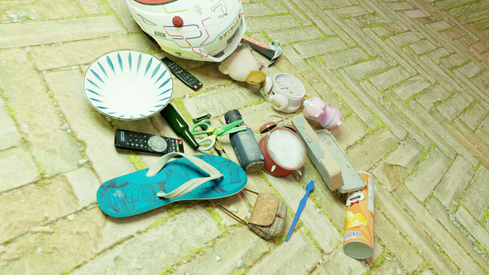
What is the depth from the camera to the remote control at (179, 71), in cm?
90.4
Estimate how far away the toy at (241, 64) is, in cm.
97.6
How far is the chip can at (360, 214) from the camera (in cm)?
81.2
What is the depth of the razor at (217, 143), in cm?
79.6
